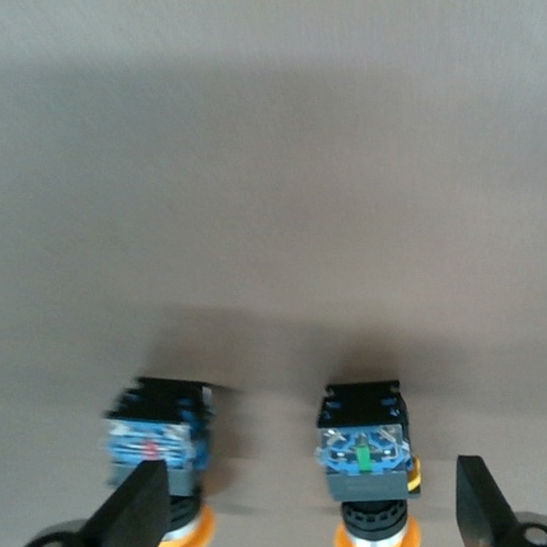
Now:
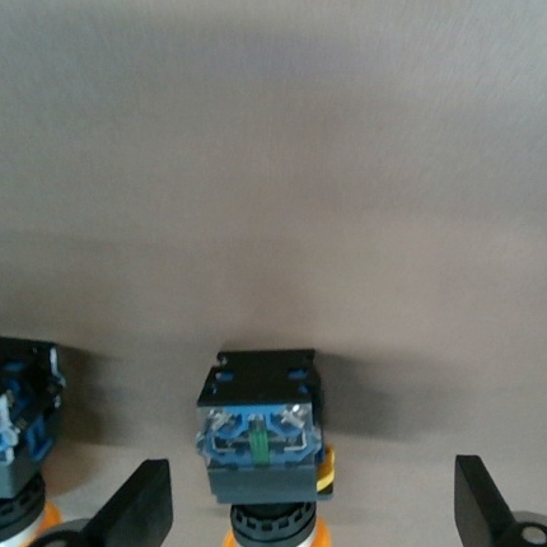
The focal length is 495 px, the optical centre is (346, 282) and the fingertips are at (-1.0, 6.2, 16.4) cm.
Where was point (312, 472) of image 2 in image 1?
[403, 476]
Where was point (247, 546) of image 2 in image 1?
[356, 534]
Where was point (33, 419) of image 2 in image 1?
[198, 439]
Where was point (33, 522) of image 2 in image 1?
[196, 515]
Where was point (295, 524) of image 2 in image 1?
[392, 517]
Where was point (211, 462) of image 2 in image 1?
[328, 469]
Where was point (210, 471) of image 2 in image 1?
[327, 476]
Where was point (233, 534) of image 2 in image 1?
[344, 525]
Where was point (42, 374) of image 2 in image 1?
[200, 406]
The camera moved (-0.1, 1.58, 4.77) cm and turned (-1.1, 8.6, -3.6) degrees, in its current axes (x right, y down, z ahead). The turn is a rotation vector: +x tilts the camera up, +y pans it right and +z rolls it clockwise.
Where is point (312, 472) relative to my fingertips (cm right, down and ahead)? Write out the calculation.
Same point in image 1: (403, 476)
Lens distortion: small
Corrected for the turn = (403, 476) rotated by (1.1, -8.6, 3.6) degrees = (317, 465)
Shift in y = 465 - 472 = -7 px, too small to triangulate
Estimated depth ≈ 14.9 cm
Right of the camera = (x - centre x) · depth / focal length = (312 - 346) · 14.9 / 495 = -1.0 cm
Down from the camera = (y - centre y) · depth / focal length = (472 - 282) · 14.9 / 495 = 5.7 cm
Offset = (right, down, depth) - fingertips = (-1.0, 5.7, 14.9) - (-1.0, 6.2, 16.4) = (0.0, -0.5, -1.5) cm
Between the fingers? yes
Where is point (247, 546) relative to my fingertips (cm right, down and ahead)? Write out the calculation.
Same point in image 1: (356, 534)
Lens distortion: small
Corrected for the turn = (356, 534) rotated by (1.1, -8.6, 3.6) degrees = (266, 523)
Shift in y = 523 - 546 = -23 px
Pixels from centre = 523 - 282 = 241 px
Depth = (focal length · move down - pixels from centre · move ahead) / shift = (495 · 1.58 - 241 · 4.77) / (-23) = (782.1 - 1149.57) / (-23) = -367.47 / (-23) = 16.0 cm
Right of the camera = (x - centre x) · depth / focal length = (247 - 346) · 16.0 / 495 = -3.2 cm
Down from the camera = (y - centre y) · depth / focal length = (546 - 282) · 16.0 / 495 = 8.5 cm
Offset = (right, down, depth) - fingertips = (-3.2, 8.5, 16.0) - (-1.0, 6.2, 16.4) = (-2.2, 2.3, -0.4) cm
Between the fingers? no
